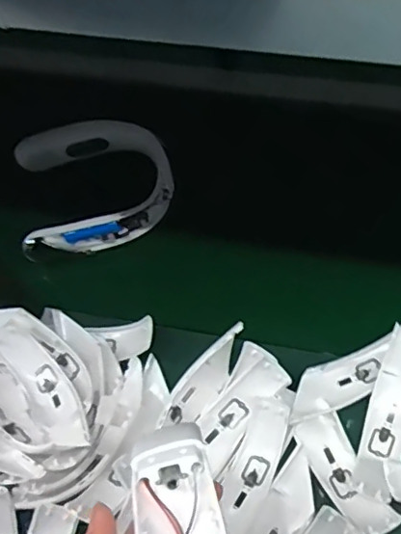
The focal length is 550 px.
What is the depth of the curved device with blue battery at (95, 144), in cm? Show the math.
Endpoints: (16, 161), (169, 161)
True size ~ 21.3 cm
Size in pixels = 169 - 16 = 153 px
Depth = focal length * true size / size in pixels = 550 * 21.3 / 153 = 76.6 cm
